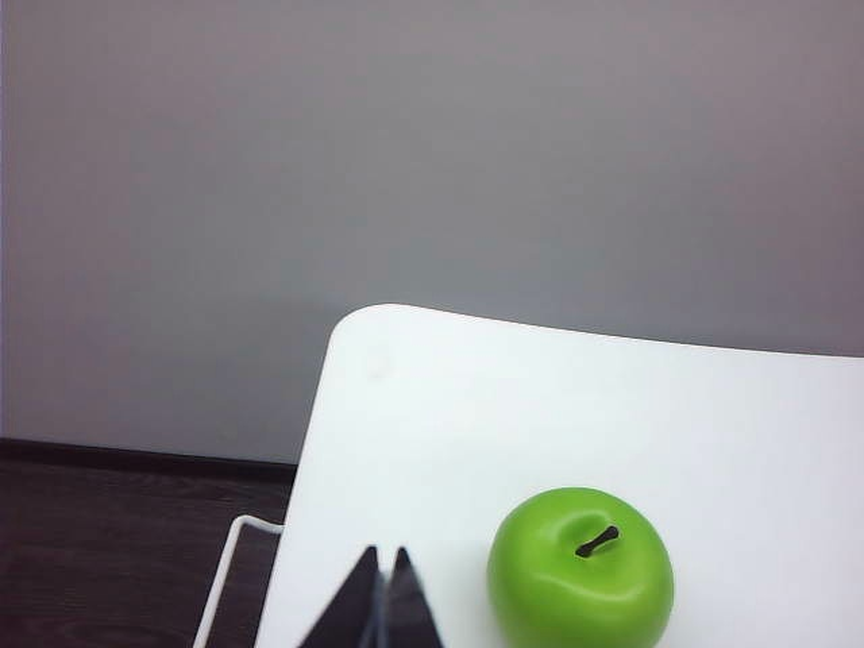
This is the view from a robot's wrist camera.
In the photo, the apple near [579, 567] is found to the right of the gripper.
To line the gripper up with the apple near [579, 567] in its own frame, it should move 64 millimeters to the right and 129 millimeters down.
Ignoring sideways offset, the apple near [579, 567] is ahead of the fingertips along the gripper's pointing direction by 108 millimeters.
